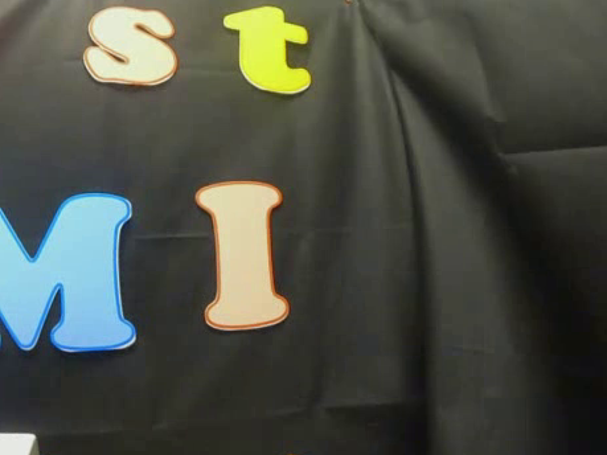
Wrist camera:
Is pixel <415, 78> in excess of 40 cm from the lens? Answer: Yep
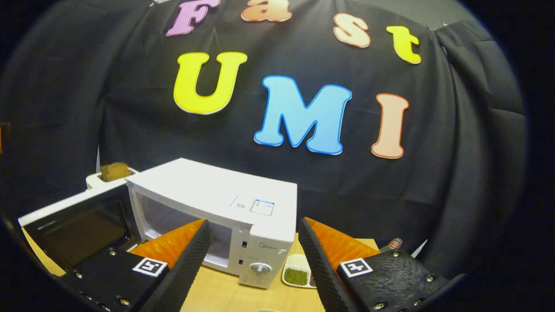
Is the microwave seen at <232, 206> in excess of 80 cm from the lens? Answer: Nope
